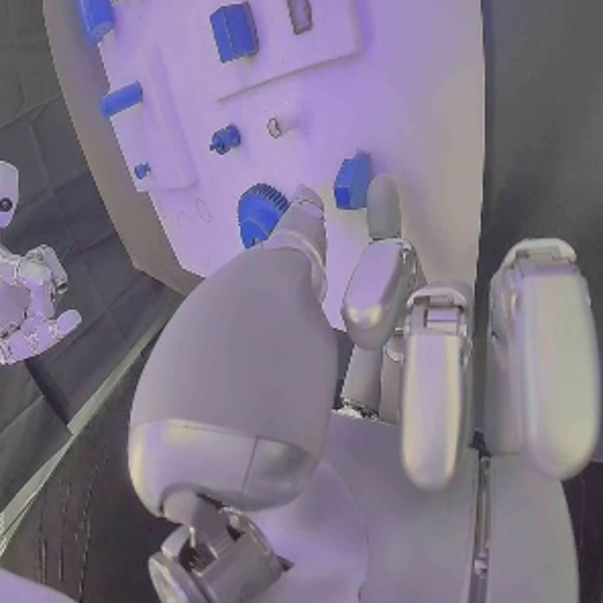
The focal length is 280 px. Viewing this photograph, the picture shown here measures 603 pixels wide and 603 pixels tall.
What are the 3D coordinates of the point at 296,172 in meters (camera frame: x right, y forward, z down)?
(-0.004, 0.165, -0.065)

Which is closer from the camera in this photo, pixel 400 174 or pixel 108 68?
pixel 400 174

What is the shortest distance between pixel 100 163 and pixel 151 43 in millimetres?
403

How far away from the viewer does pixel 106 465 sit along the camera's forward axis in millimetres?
773

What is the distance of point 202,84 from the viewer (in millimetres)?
164

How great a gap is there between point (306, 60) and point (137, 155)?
0.254 m

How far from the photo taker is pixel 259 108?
153 mm

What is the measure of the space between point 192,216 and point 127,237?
1.356 feet

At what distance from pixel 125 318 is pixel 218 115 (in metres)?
1.278

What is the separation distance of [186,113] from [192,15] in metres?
0.070

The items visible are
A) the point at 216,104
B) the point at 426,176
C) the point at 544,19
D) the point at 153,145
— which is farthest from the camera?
the point at 153,145

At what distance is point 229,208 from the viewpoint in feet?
0.775

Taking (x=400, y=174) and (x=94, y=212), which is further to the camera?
(x=94, y=212)

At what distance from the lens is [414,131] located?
0.107 m

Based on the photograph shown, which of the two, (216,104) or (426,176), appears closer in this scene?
(426,176)

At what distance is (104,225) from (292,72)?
1177mm

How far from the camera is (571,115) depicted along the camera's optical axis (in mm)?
64

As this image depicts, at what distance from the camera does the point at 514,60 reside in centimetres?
6.8

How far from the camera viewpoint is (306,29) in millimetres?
100

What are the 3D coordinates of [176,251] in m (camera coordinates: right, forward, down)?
(-0.189, 0.390, -0.056)

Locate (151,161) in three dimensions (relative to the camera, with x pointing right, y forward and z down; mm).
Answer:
(-162, 254, -113)

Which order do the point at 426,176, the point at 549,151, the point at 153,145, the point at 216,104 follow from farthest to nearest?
the point at 153,145 → the point at 216,104 → the point at 426,176 → the point at 549,151

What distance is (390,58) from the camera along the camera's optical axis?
0.094m
